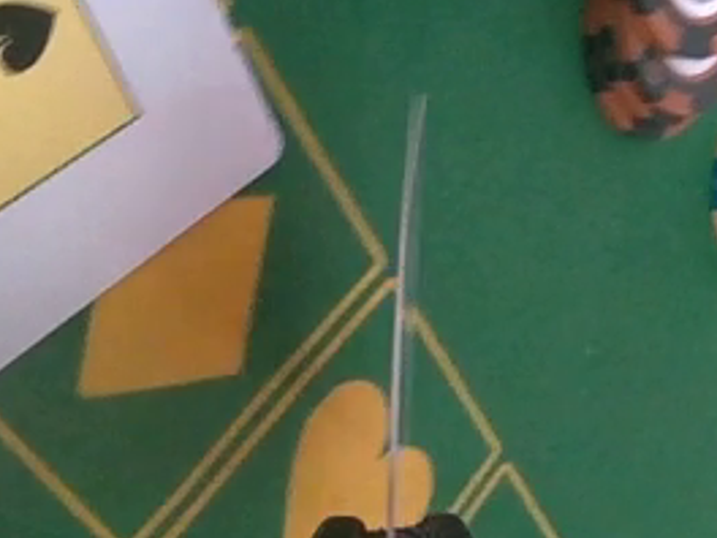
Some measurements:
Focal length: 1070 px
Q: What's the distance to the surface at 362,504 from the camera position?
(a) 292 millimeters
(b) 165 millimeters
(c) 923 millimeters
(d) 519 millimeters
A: b
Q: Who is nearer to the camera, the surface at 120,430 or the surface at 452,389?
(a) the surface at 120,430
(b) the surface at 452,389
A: a
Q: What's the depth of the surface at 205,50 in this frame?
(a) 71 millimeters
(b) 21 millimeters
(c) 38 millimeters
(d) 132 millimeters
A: d
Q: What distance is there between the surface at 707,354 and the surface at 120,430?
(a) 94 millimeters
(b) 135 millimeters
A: b
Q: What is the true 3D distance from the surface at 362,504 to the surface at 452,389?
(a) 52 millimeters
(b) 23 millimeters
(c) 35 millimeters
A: b
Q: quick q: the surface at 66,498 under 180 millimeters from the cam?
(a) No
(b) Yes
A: b
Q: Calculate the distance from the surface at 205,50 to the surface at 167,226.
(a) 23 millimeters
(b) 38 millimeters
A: a
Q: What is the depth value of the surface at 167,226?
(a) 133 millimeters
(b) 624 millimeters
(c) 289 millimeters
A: a
